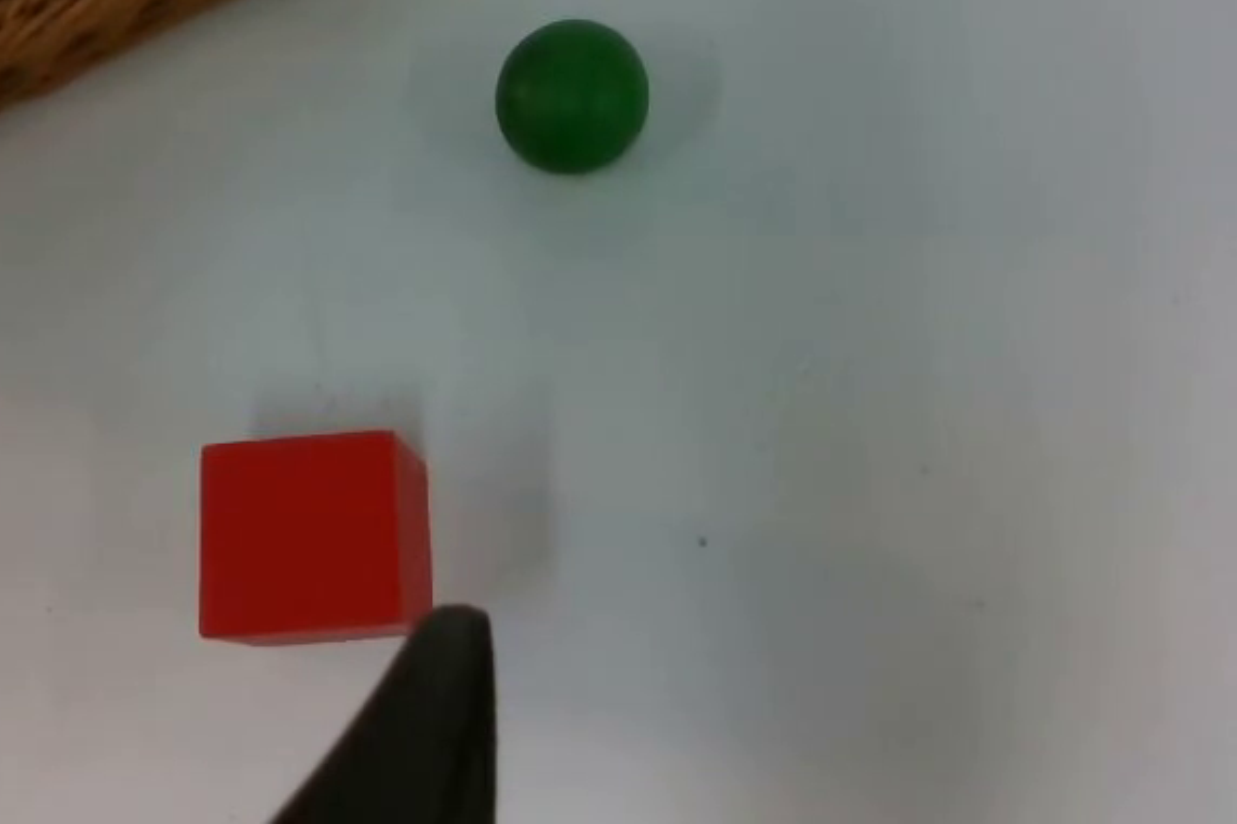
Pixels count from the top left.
Query: Width of the green ball seen at (576, 87) please. In millimetres, please. A rough figure will do.
Result: ~42 mm
Query: Jaw opening for the red cube seen at (316, 522), in millimetres? A rough figure will do.
Result: ~58 mm
Query: Say the depth of the green ball seen at (576, 87). In millimetres, please. A rough figure will do.
Result: ~359 mm
